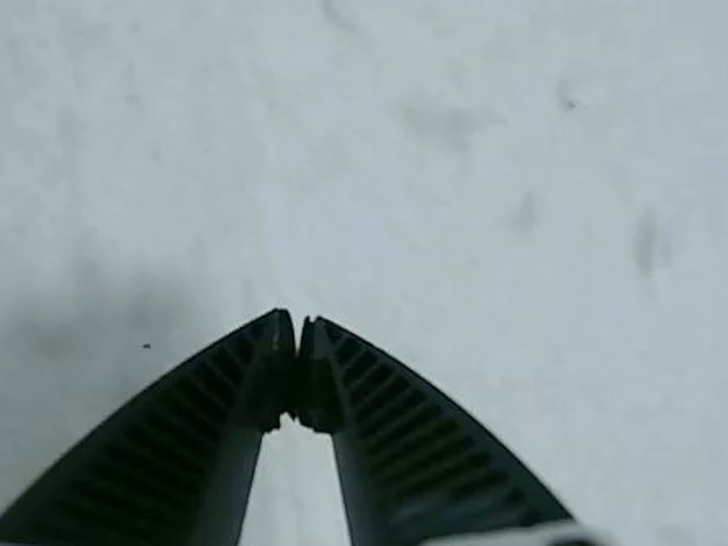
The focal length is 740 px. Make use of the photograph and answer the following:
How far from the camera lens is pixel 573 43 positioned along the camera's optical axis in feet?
0.54

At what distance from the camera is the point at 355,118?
144 millimetres

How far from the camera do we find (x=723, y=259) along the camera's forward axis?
173 millimetres

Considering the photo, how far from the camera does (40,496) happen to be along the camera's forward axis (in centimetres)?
8.5

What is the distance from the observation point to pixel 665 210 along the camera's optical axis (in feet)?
0.55

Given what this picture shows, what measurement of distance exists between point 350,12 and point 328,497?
9.3 cm

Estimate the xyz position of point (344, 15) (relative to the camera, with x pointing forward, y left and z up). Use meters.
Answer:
(0.144, 0.004, 0.051)

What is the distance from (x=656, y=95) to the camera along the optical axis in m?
0.17

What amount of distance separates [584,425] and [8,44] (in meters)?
0.13

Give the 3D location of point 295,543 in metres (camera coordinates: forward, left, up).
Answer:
(0.134, 0.012, -0.048)

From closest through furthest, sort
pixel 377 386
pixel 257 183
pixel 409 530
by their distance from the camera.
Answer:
pixel 409 530 < pixel 377 386 < pixel 257 183

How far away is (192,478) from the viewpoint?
0.09 m

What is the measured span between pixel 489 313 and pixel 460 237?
16mm

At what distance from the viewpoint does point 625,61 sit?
0.17 meters

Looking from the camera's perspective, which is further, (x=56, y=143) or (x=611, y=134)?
(x=611, y=134)

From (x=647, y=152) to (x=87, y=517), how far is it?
137 millimetres

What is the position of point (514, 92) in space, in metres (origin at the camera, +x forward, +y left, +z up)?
(0.157, -0.032, 0.038)

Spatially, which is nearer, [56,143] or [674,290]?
[56,143]

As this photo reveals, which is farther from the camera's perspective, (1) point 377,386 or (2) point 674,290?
(2) point 674,290

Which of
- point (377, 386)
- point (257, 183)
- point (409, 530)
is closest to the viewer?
point (409, 530)

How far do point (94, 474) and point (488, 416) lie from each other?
8.3 cm

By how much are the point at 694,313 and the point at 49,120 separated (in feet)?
0.46

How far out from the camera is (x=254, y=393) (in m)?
0.11
